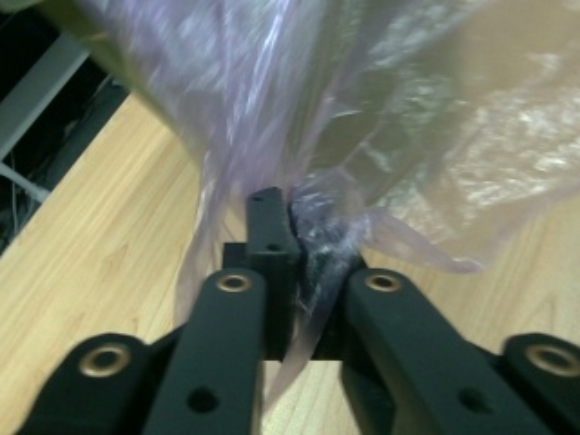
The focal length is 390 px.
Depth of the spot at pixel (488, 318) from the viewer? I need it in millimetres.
Roughly 198 mm.
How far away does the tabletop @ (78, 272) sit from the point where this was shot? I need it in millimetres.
Roughly 342 mm.
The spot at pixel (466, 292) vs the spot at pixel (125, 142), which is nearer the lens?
The spot at pixel (466, 292).
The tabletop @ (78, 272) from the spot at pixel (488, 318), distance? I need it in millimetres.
Roughly 321 mm.
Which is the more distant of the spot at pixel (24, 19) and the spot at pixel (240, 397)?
The spot at pixel (24, 19).
